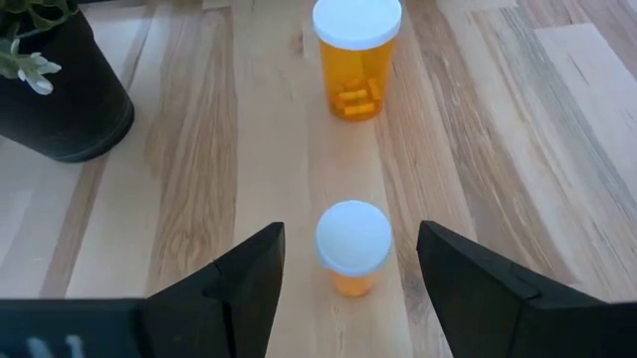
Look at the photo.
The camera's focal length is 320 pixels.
Operator: If the image were flipped top to bottom before planning, on which side, left or right, would the dark pot @ (60,89) appear?
Robot: Left.
Operator: Scanning this image right to left, as in Arabic, would you reach the dark pot @ (60,89) after or before the centre?
Robot: After.
